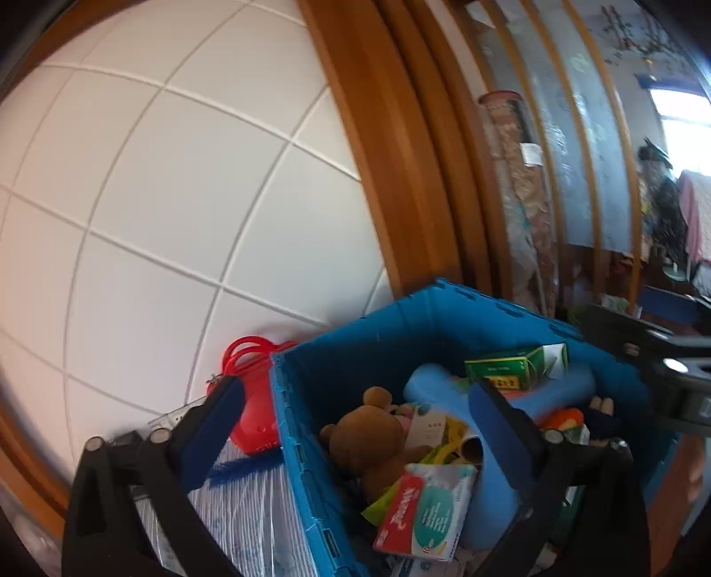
1. How far is the point at (232, 202) from where the picture was taken? Reply in plain English.
Depth: 0.565 meters.
2. The point at (210, 367) to the point at (374, 285), how far? Reply in plain English.
Straight line: 0.496 meters.
3. From where this photo was taken, how far away is the point at (147, 389)? Reply in plain English.
Depth: 0.544 meters.
4. What's the z-distance of the point at (374, 285) from the camera? Reply in plain English.
Looks like 0.763 meters.
5. From this vantage point, how far off is the point at (422, 230)? Reply in plain English.
Its depth is about 0.670 meters.
6. For this image, determine the depth of the point at (214, 258). Reply in plain English.
About 0.576 meters.
7. Looking at this photo, what's the depth of the point at (274, 241)? Reply in plain English.
About 0.628 meters.
